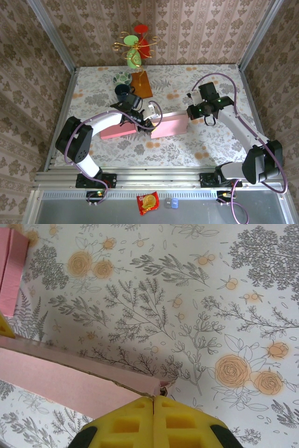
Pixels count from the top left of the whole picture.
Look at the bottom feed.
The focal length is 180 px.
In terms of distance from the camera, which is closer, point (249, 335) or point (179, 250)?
point (249, 335)

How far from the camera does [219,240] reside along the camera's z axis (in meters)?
0.229

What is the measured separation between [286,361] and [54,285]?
0.332m

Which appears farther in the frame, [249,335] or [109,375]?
[249,335]

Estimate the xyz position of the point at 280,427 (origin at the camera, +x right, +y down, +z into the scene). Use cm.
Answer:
(14.5, 10.3, 20.3)

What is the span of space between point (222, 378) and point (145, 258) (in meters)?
0.187

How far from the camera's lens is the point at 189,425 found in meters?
0.071

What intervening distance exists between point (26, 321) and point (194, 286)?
0.879 feet

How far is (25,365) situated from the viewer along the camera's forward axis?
0.400 ft

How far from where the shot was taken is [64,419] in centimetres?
26.6

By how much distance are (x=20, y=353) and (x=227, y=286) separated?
22.2cm

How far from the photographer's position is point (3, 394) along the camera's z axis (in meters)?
0.295

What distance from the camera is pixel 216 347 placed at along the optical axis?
0.732 feet

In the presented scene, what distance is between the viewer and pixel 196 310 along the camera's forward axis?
0.758ft

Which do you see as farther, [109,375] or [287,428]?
[287,428]

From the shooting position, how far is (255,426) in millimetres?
208

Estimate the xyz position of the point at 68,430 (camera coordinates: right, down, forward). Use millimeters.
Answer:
(-120, 138, 264)
